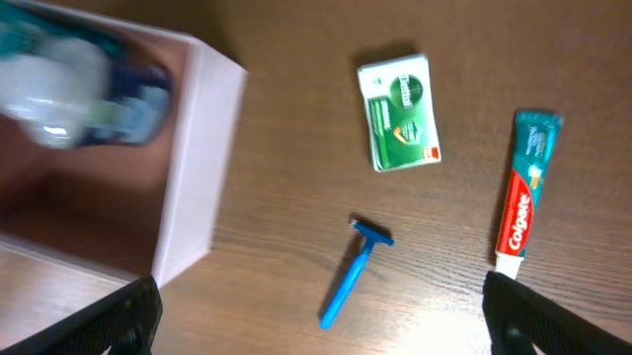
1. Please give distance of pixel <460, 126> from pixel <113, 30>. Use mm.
310 mm
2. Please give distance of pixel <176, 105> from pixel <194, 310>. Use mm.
219 mm
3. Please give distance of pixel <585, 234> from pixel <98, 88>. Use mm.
422 mm
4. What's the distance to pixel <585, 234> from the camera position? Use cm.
Roughly 28.5 cm from the viewpoint.
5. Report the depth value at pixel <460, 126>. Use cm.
Somewhere near 29.1 cm.
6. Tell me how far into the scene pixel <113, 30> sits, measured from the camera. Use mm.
The camera is 260 mm from pixel <113, 30>.
